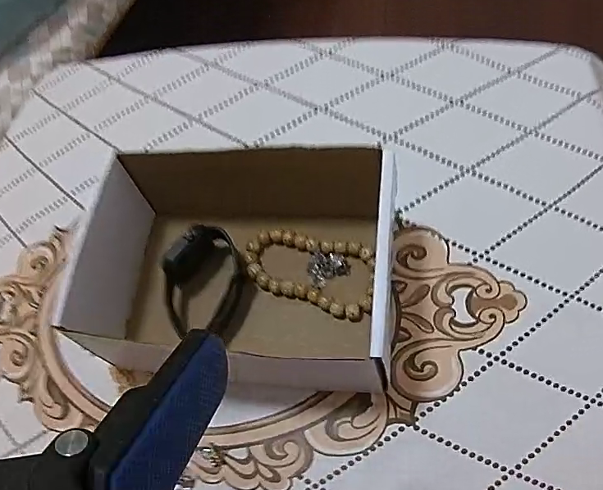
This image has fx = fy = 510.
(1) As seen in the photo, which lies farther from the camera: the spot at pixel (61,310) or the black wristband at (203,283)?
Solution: black wristband at (203,283)
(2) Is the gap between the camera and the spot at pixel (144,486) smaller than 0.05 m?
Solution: No
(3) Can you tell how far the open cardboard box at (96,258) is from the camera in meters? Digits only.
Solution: 0.289
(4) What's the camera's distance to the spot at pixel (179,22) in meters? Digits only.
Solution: 1.231
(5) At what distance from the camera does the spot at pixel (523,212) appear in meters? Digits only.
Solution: 0.307
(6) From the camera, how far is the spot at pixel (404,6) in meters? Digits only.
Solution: 1.119
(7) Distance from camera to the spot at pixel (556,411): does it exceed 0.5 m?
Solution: No
